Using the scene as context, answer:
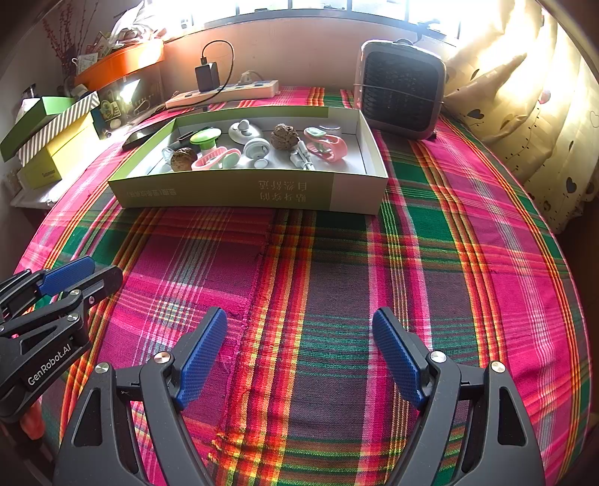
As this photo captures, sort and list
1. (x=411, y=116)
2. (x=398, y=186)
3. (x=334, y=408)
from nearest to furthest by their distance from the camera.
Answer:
(x=334, y=408), (x=398, y=186), (x=411, y=116)

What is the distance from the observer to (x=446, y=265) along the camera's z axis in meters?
0.139

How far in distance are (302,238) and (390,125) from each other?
0.218 metres

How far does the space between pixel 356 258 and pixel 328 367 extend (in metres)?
0.071

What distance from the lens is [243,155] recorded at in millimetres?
223

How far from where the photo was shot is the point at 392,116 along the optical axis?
242 mm

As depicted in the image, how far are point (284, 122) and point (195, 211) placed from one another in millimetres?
157

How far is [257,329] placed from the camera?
0.117 m

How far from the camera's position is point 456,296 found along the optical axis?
125mm

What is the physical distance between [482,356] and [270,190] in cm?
18.3

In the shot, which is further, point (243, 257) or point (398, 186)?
point (398, 186)

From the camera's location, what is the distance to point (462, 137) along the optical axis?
310 millimetres

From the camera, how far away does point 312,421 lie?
0.087 meters

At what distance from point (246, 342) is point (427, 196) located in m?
0.190

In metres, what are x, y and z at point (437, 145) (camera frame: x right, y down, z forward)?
(0.204, -0.154, 0.265)

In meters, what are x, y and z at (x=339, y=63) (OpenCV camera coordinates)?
(0.100, -0.449, 0.410)

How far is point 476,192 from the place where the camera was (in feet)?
0.650

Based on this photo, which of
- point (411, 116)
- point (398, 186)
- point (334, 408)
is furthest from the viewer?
point (411, 116)

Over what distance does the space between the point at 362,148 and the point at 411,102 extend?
0.347 feet

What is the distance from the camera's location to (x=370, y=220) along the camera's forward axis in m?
0.165

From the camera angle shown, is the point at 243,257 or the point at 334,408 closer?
the point at 334,408

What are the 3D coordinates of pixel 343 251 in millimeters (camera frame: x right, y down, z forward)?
(30, 1, 148)

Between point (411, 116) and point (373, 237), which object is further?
point (411, 116)
